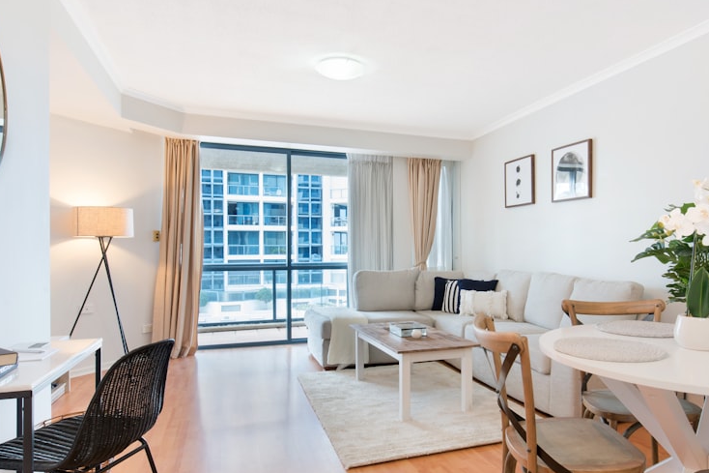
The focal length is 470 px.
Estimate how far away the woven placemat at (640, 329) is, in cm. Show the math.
Edges: (597, 326), (674, 330)
Real size ~ 33.6 cm
Size in pixels = sqrt((674 - 597)**2 + (330 - 326)**2) = 77 px
Depth = focal length * real size / size in pixels = 470 * 33.6 / 77 = 205.1 cm
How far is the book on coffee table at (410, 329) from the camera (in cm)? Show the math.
Edges: (388, 329), (427, 329)
Real size ~ 31.7 cm
Size in pixels = 427 - 388 = 39 px
Depth = focal length * real size / size in pixels = 470 * 31.7 / 39 = 382.0 cm
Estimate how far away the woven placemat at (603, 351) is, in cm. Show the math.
Edges: (554, 346), (667, 354)
Real size ~ 39.6 cm
Size in pixels = sqrt((667 - 554)**2 + (354 - 346)**2) = 113 px
Depth = focal length * real size / size in pixels = 470 * 39.6 / 113 = 164.7 cm
